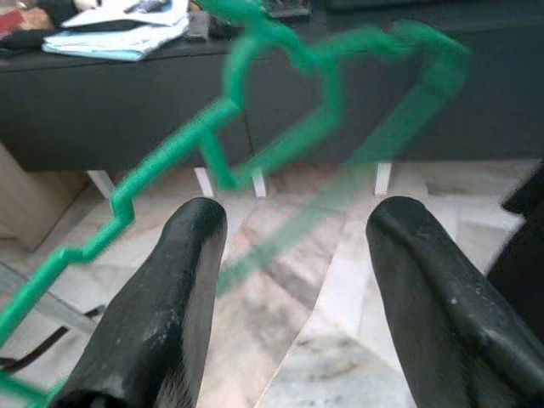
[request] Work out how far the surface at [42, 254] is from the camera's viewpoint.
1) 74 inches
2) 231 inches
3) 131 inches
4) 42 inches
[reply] 4
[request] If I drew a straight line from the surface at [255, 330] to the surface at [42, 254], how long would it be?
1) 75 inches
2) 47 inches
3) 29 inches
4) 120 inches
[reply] 3
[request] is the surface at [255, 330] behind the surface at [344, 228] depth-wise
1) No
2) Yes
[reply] 1
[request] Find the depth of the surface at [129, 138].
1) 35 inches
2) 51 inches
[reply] 1
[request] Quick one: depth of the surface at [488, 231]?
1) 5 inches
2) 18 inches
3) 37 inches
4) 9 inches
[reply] 3
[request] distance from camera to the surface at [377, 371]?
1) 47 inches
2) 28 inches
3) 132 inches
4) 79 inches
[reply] 2
